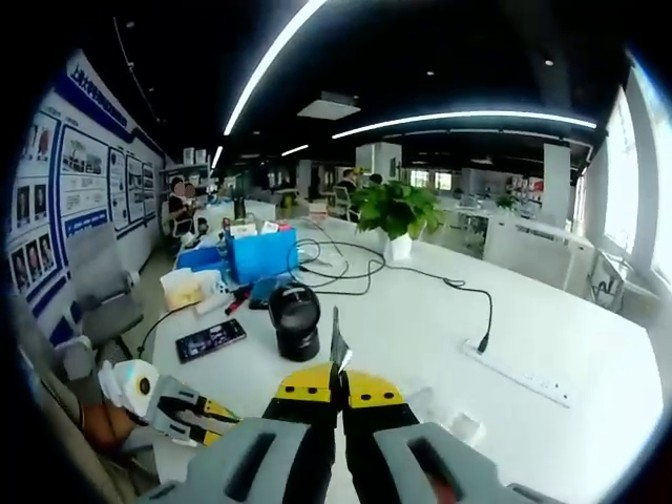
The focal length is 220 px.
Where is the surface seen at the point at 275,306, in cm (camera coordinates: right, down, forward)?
(-11.8, 7.7, 34.6)

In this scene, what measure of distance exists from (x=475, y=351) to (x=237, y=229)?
67.7 centimetres

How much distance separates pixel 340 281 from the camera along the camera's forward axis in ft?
2.269

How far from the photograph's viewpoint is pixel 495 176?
14.526 ft

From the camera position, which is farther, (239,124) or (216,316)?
(239,124)

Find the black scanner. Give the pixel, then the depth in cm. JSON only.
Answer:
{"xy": [295, 321], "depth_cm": 35.4}

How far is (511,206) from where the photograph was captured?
286.3 centimetres

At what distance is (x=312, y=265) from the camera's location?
32.32 inches

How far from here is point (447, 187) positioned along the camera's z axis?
5.183 m

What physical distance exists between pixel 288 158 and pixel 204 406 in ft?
21.518

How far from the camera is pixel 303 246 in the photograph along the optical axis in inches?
40.37

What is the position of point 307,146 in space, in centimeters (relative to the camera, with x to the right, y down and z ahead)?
(-113.0, -310.7, 553.0)

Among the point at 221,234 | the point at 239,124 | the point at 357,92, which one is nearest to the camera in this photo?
the point at 221,234

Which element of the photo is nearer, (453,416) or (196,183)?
(453,416)

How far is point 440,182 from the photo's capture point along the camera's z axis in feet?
17.192

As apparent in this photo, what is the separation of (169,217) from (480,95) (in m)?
5.097

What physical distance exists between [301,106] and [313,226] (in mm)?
3409

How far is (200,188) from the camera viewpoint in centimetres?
433.0
